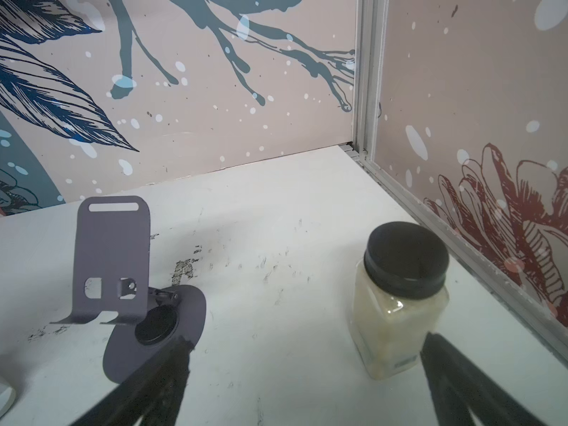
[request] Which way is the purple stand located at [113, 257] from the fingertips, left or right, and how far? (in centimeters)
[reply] left by 14.1 centimetres
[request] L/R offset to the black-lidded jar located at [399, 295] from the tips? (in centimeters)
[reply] right by 4.3 centimetres
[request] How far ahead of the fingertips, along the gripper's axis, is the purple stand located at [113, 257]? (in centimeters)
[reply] 7.5 centimetres
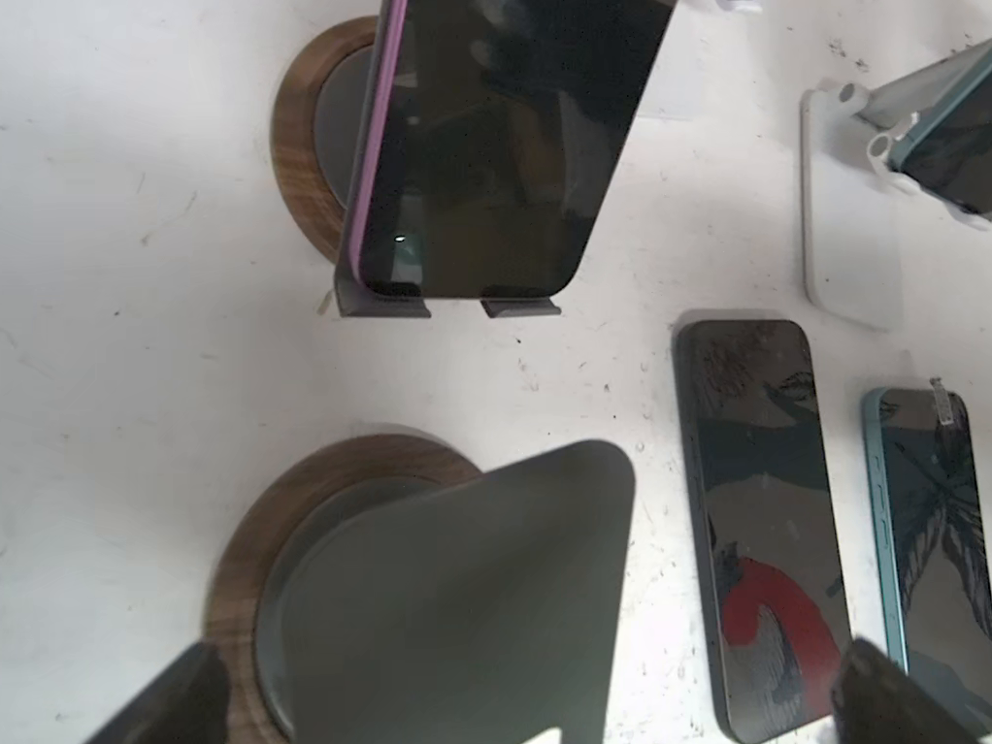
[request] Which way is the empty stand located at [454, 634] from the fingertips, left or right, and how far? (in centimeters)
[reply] left by 1.3 centimetres
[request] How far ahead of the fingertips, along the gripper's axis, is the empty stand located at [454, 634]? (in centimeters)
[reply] 1.6 centimetres
